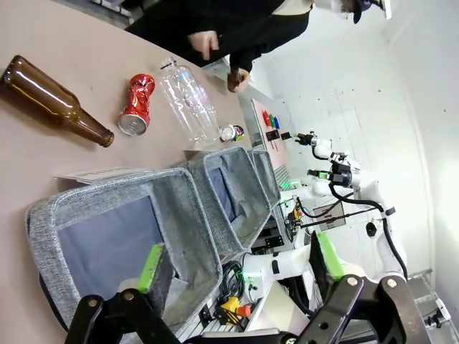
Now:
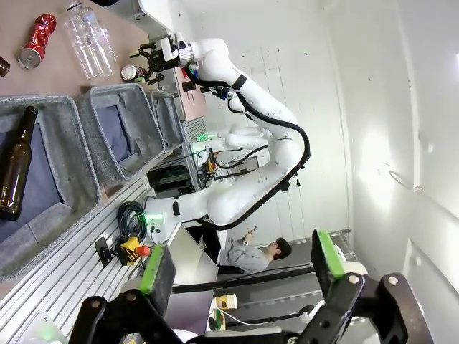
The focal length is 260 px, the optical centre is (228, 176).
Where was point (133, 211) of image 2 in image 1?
[232, 270]
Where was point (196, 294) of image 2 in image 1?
out of view
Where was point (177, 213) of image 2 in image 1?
[276, 271]
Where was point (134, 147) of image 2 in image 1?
[238, 209]
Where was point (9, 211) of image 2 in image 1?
hidden
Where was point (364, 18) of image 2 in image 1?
[430, 46]
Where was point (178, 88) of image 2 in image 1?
[263, 138]
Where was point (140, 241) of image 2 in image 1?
[239, 300]
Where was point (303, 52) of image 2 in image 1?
[376, 89]
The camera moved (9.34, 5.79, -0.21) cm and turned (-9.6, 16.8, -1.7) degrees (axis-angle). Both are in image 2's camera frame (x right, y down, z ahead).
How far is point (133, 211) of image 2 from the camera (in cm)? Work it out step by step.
Same point in image 1: (232, 270)
Lens distortion: too large to triangulate
Estimated depth ≈ 97.1 cm
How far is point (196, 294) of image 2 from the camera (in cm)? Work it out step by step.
Same point in image 1: out of view, so can't triangulate
Estimated depth ≈ 113.3 cm
